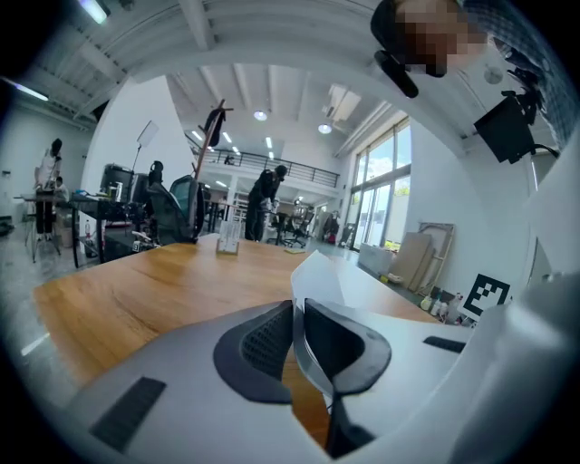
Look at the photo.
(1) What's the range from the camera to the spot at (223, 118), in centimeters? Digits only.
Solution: 76
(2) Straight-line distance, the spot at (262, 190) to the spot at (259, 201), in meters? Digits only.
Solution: 0.17
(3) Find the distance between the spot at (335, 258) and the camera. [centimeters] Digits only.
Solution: 94
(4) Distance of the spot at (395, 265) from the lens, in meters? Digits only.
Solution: 2.25
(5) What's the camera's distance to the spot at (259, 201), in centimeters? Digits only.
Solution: 200
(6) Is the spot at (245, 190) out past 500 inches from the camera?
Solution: nope
